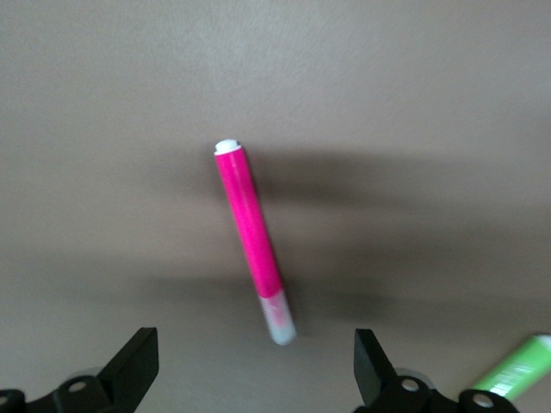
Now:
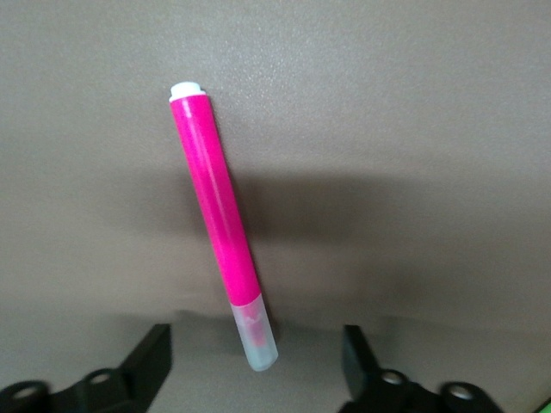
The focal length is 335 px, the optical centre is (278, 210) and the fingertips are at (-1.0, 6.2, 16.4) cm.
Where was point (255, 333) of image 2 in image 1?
[277, 317]
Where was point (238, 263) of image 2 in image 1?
[265, 265]
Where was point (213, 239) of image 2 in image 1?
[247, 250]
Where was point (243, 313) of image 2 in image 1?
[268, 303]
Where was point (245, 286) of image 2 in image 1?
[270, 282]
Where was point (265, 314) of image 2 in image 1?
[284, 298]
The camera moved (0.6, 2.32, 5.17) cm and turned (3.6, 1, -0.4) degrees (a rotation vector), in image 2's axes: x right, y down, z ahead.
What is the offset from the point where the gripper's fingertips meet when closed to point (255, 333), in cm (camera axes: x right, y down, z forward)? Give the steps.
Same point in image 1: (277, 317)
Lens distortion: small
Corrected for the turn = (277, 317) rotated by (-3.6, -1, 0.4) degrees = (270, 341)
Parallax in x = 270 - 255 = 15 px
Pixels from centre = 270 - 278 = -8 px
Depth = (focal length * move right - pixels from centre * move ahead) / parallax = (335 * 0.6 - (-8) * 5.17) / 15 = (201 - (-41.36)) / 15 = 242.36 / 15 = 16.2 cm
Right of the camera = (x - centre x) * depth / focal length = (255 - 278) * 16.2 / 335 = -1.1 cm
Down from the camera = (y - centre y) * depth / focal length = (333 - 210) * 16.2 / 335 = 5.9 cm
Offset = (right, down, depth) - fingertips = (-1.1, 5.9, 16.2) - (-1.0, 6.2, 16.4) = (-0.1, -0.3, -0.2) cm
Would the fingertips close on that exact spot? yes
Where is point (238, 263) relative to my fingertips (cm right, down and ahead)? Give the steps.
Same point in image 1: (265, 265)
Lens distortion: small
Corrected for the turn = (265, 265) rotated by (-3.6, -1, 0.4) degrees = (258, 287)
Parallax in y = 287 - 263 = 24 px
Pixels from centre = 287 - 210 = 77 px
Depth = (focal length * move down - pixels from centre * move ahead) / parallax = (335 * 2.32 - 77 * 5.17) / 24 = (777.2 - 398.09) / 24 = 379.11 / 24 = 15.8 cm
Right of the camera = (x - centre x) * depth / focal length = (238 - 278) * 15.8 / 335 = -1.9 cm
Down from the camera = (y - centre y) * depth / focal length = (263 - 210) * 15.8 / 335 = 2.5 cm
Offset = (right, down, depth) - fingertips = (-1.9, 2.5, 15.8) - (-1.0, 6.2, 16.4) = (-0.9, -3.7, -0.6) cm
Would the fingertips close on that exact spot? no
